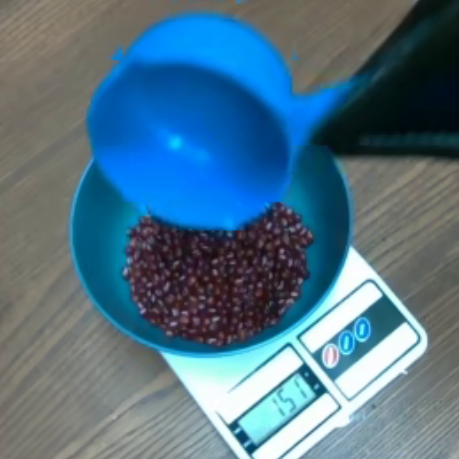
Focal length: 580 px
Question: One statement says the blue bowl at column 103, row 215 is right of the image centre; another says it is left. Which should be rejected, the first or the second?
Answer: The first

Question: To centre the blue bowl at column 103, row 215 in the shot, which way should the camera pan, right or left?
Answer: Left

